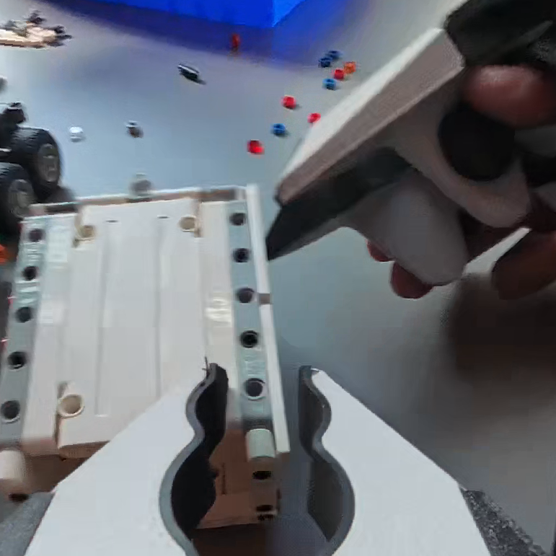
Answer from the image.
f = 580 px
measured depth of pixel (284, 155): 14.0 in
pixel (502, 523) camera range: 3.3 in
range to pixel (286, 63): 17.6 in
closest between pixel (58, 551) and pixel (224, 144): pixel (58, 551)
